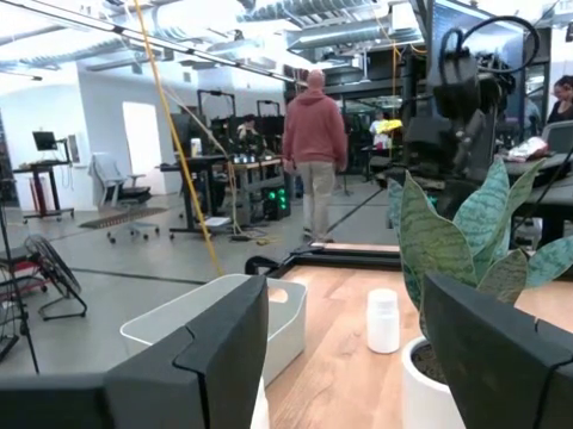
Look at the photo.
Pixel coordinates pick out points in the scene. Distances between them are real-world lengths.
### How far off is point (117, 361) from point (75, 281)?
About 0.99 m

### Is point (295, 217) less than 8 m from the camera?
Yes

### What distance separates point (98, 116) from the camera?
About 5.77 m

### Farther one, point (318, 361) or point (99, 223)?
Point (99, 223)

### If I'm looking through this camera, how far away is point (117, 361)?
About 2.05 m

